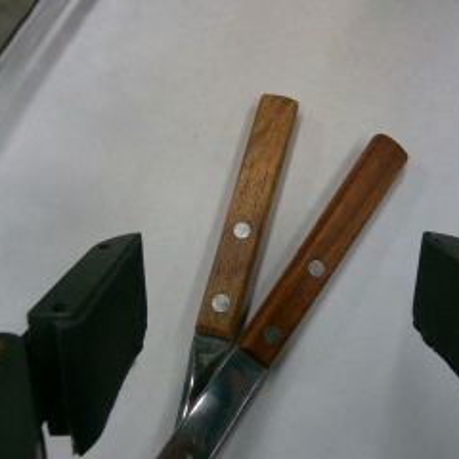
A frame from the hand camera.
For the lighter handle located at (247, 217), the width is 1.4cm.
The lighter handle located at (247, 217) has a depth from the camera of 14.9cm.
The camera's distance to the darker handle located at (324, 253) comes out to 14.5cm.
